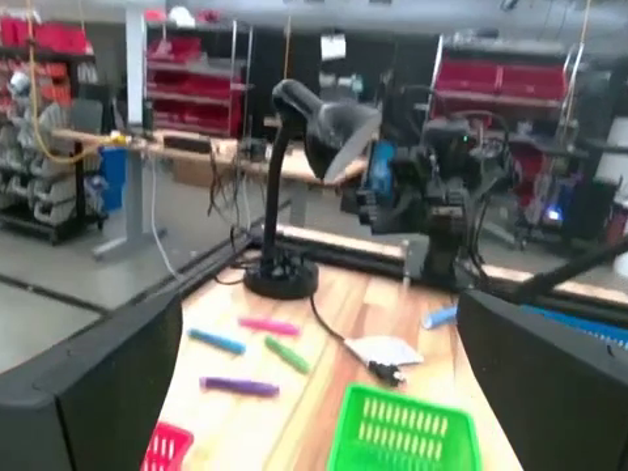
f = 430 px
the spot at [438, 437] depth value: 0.40 meters.
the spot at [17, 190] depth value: 2.73 meters.
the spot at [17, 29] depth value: 2.43 meters.
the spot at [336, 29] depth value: 4.78 meters.
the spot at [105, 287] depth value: 2.36 meters.
